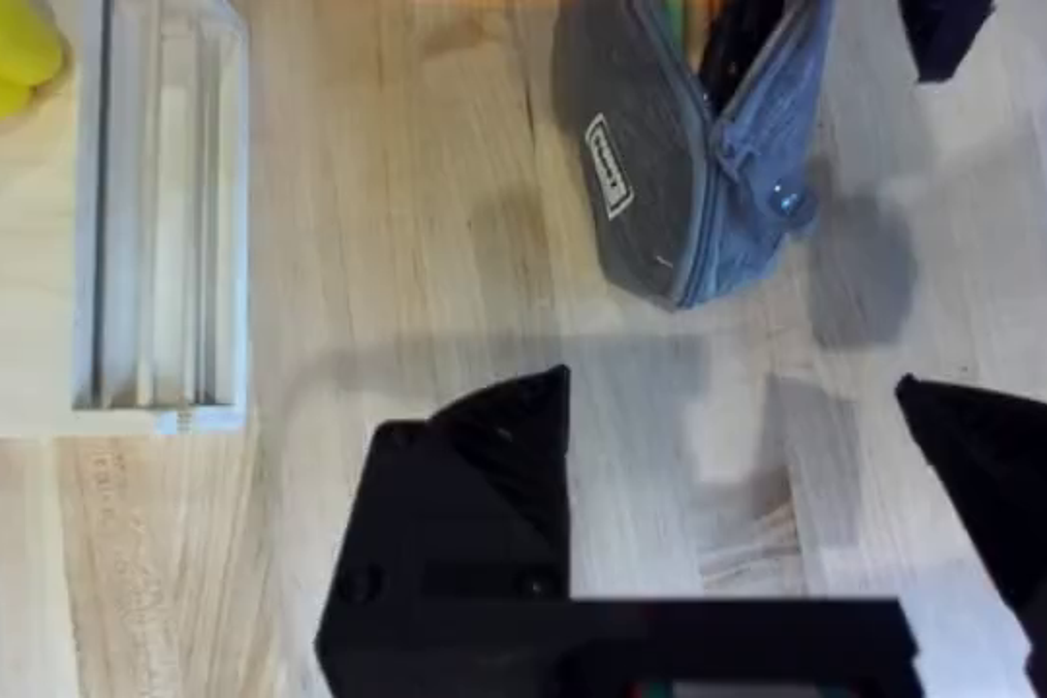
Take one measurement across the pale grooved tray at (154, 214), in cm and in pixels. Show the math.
Actual size ≈ 6.6 cm
Edge pixels: (76, 203), (246, 206)
Size in the image = √((246 - 76)² + (206 - 203)²) = 170 px
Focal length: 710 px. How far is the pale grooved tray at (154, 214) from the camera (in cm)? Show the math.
Distance = focal length · actual size / size in the image = 710 · 6.6 / 170 = 27.6 cm
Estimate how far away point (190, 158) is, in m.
0.303
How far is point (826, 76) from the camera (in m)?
0.328
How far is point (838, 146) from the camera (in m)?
0.326
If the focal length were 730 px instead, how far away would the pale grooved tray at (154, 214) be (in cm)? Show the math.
Distance = focal length · actual size / size in the image = 730 · 6.6 / 170 = 28.3 cm
